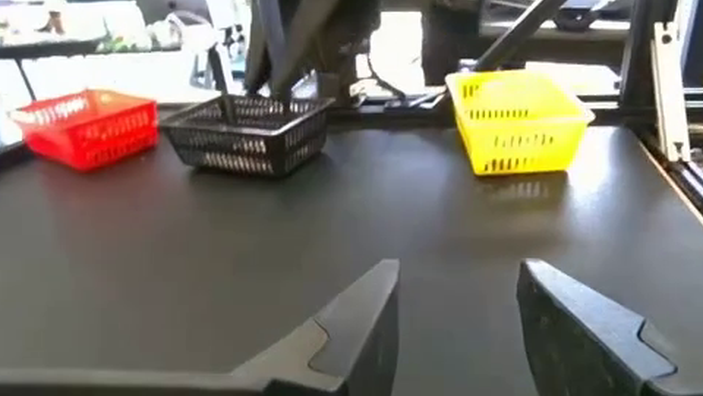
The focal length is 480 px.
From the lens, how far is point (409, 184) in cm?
44.6

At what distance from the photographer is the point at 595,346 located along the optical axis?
62 millimetres

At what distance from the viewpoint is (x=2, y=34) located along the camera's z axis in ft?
7.229

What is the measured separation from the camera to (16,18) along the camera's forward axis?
93.01 inches

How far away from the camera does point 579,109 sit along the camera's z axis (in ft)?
1.336

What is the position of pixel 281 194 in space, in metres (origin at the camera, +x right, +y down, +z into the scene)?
(-0.064, -0.003, 0.457)

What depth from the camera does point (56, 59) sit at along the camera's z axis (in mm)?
2079

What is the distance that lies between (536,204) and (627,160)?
133mm

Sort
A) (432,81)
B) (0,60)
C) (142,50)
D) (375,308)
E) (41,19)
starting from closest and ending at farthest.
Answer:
(375,308), (432,81), (142,50), (0,60), (41,19)

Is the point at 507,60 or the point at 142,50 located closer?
the point at 507,60

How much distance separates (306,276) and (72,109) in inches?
19.38

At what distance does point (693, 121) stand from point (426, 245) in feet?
1.268

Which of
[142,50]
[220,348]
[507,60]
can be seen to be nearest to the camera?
[220,348]

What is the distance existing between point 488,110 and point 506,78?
0.133 feet

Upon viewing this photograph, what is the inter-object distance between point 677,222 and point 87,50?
221.0 centimetres

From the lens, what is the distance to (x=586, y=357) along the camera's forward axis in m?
0.066

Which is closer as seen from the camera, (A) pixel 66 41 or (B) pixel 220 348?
(B) pixel 220 348

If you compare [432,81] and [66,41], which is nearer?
[432,81]

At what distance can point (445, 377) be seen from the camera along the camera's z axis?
0.244 m

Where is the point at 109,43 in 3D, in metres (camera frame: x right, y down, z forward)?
(-0.957, -0.615, 1.985)

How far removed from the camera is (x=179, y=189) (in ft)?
1.602

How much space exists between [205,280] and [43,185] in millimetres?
299

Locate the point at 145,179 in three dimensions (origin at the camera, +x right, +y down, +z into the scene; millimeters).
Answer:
(-213, -19, 519)
